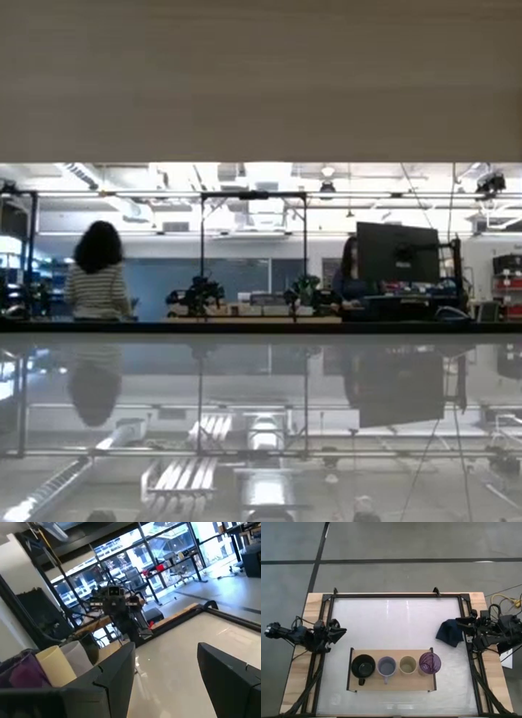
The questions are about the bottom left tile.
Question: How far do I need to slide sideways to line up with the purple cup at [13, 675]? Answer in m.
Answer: Left 0.184 m

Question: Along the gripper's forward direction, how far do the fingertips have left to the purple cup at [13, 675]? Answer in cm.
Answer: 8.2 cm

